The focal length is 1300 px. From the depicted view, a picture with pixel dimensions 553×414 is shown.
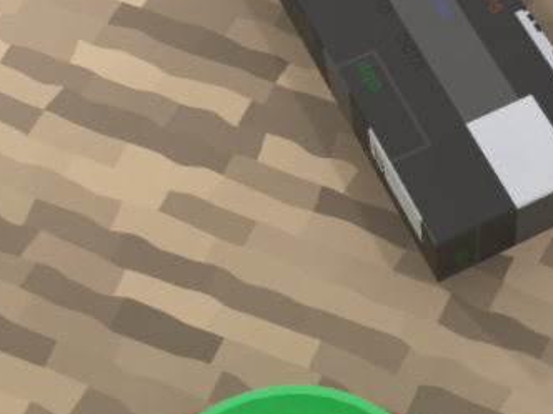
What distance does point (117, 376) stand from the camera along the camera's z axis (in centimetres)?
46.3

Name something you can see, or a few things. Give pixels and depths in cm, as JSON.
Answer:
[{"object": "box", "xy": [433, 59], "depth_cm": 47.0}]

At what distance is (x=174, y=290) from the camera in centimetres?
47.5

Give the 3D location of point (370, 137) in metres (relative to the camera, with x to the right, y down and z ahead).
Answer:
(0.033, -0.025, 0.463)

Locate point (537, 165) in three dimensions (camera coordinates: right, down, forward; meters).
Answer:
(0.090, -0.014, 0.444)

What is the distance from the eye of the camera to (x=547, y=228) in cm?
46.3

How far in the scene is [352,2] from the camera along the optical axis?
48.6cm

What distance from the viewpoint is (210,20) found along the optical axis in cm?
52.9

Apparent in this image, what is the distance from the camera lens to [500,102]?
45.8cm

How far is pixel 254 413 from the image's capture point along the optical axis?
417 millimetres

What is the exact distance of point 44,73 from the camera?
527 millimetres

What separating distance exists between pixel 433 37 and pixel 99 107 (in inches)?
5.32
